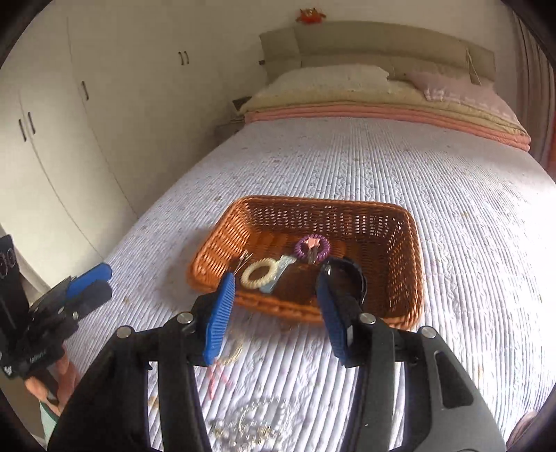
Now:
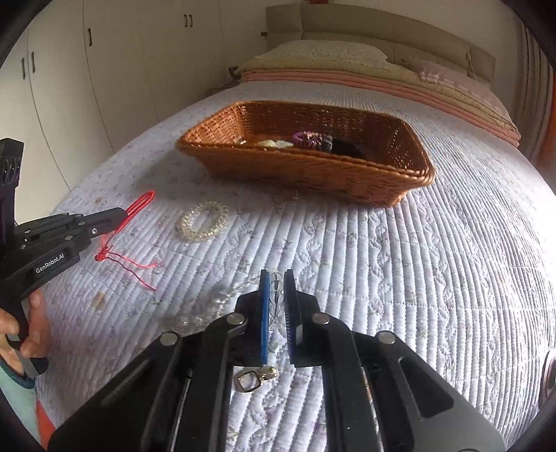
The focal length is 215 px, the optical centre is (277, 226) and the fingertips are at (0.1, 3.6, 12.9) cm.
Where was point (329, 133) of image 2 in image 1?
[333, 231]
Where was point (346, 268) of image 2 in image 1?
[334, 387]
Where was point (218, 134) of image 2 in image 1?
[225, 246]
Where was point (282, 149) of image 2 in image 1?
[282, 299]
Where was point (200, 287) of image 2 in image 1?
[229, 402]
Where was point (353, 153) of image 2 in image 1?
[354, 283]
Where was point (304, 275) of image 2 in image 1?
[302, 395]
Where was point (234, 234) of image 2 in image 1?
[250, 359]
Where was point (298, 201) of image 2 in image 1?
[300, 328]
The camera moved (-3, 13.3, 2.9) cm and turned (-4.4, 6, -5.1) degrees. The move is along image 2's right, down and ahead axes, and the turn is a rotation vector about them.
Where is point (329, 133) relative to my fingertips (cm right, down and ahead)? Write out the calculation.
In image 1: (333, 231)
Lens distortion: too large to triangulate
Depth ≈ 30.5 cm
Right of the camera ≈ 8.1 cm
Down from the camera ≈ -14.4 cm
Offset = (right, down, depth) - fingertips = (8.1, -14.4, 30.5) - (0.1, 3.6, 12.9) = (8.0, -18.0, 17.6) cm
Would closing now pinch that exact spot? no
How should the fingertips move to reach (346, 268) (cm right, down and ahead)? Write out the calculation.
In image 1: (334, 387)
Lens distortion: too large to triangulate
Depth ≈ 16.9 cm
Right of the camera ≈ 5.7 cm
Down from the camera ≈ 3.5 cm
Offset = (right, down, depth) - fingertips = (5.7, 3.5, 16.9) - (0.1, 3.6, 12.9) = (5.6, -0.1, 4.0) cm
Would closing now pinch that exact spot? no
